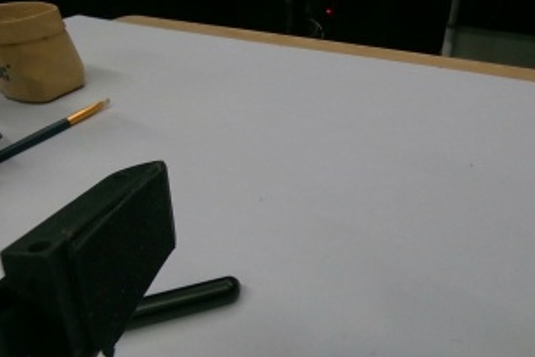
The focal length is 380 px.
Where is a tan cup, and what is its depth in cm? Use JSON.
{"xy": [28, 56], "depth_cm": 33.8}
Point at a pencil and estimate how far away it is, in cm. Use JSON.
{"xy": [88, 111], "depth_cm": 33.3}
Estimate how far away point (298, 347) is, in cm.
16.0
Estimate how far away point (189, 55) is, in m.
0.46
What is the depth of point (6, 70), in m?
0.34
